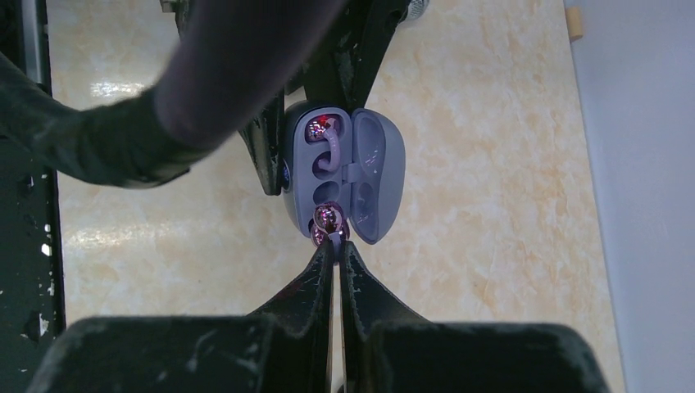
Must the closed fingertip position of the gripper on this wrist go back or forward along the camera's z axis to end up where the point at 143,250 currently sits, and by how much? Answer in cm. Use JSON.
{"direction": "forward", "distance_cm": 17.7}

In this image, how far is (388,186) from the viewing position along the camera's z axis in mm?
148

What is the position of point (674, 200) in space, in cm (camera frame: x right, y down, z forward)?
(46.7, 0.2, 50.1)

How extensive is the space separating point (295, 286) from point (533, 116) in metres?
0.552

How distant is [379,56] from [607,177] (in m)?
0.603

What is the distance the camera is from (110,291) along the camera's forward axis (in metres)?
0.313

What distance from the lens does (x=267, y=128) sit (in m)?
0.140

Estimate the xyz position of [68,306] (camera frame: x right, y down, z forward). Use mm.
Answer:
(-240, 93, 301)

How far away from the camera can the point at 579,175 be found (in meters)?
0.561

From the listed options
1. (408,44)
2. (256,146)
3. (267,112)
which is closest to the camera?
(267,112)

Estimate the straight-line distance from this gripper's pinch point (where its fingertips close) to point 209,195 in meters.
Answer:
0.245

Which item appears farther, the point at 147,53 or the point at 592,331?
the point at 592,331

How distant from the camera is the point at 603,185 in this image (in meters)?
0.585

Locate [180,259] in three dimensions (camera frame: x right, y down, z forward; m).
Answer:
(-0.160, 0.058, 0.337)

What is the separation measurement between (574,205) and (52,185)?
662 mm

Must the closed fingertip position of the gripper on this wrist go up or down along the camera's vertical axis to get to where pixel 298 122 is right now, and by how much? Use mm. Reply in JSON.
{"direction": "up", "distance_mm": 50}

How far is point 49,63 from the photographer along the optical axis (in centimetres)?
31.5

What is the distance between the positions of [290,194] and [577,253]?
54.8cm

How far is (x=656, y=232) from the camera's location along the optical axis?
0.524 m

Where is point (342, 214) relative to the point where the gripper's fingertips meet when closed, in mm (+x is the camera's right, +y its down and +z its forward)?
(2, -14, 4)

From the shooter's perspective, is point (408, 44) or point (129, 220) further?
point (408, 44)

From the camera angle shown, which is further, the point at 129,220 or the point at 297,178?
the point at 129,220

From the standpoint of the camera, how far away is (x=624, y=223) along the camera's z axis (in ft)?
1.848

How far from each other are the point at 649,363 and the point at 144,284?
717 mm

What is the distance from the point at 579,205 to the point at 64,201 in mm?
664

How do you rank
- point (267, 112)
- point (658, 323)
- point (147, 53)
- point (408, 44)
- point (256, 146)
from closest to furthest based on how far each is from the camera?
point (267, 112), point (256, 146), point (147, 53), point (408, 44), point (658, 323)

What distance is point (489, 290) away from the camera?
1.547ft
